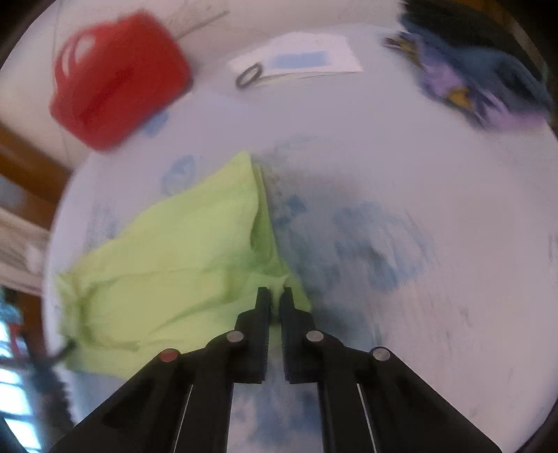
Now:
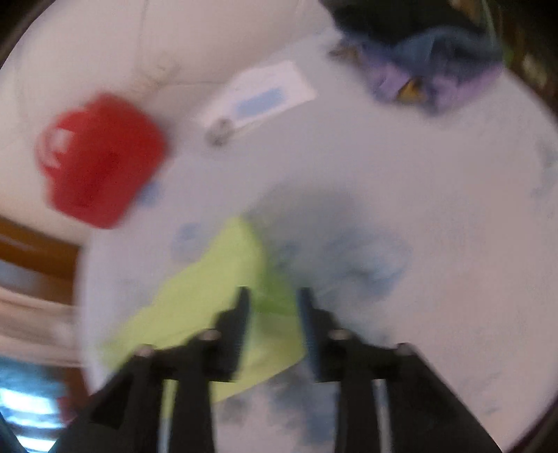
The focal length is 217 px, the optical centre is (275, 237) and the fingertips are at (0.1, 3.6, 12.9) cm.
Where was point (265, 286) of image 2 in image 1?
[255, 240]
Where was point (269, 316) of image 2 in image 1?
[252, 275]
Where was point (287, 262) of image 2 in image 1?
[288, 220]
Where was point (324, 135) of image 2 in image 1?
[363, 104]
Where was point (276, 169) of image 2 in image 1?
[301, 121]
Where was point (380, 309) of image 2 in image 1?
[386, 302]
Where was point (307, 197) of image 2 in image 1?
[329, 156]
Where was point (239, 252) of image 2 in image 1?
[234, 193]
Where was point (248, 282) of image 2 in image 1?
[236, 231]
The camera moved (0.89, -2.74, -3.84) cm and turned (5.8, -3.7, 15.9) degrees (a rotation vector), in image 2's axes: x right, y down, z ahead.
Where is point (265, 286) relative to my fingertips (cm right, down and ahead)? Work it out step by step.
Match in image 1: (255, 240)
Lens distortion: small
Without the rotation = (255, 240) rotated by (-5.8, 3.7, -15.9) degrees = (273, 265)
Disparity in y = 265 - 286 = -21 px
Pixels from centre = 265 - 237 = 28 px
Depth = (focal length × move down - pixels from centre × move ahead) / disparity = (217 × (-2.74) - 28 × (-3.84)) / (-21) = (-594.58 - (-107.52)) / (-21) = -487.06 / (-21) = 23.2 cm
Right of the camera = (x - centre x) × depth / focal length = (265 - 275) × 23.2 / 217 = -1.1 cm
Down from the camera = (y - centre y) × depth / focal length = (286 - 237) × 23.2 / 217 = 5.2 cm
Offset = (right, down, depth) - fingertips = (-1.1, 5.2, 23.2) - (0.1, 3.6, 12.9) = (-1.2, 1.6, 10.3) cm
Between the fingers? no
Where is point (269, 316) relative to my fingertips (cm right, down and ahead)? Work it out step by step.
Match in image 1: (252, 275)
Lens distortion: too large to triangulate
Depth by eye ≈ 21.4 cm
Right of the camera ≈ -0.6 cm
Down from the camera ≈ 8.1 cm
Offset = (right, down, depth) - fingertips = (-0.6, 8.1, 21.4) - (0.1, 3.6, 12.9) = (-0.7, 4.5, 8.5) cm
Between the fingers? no
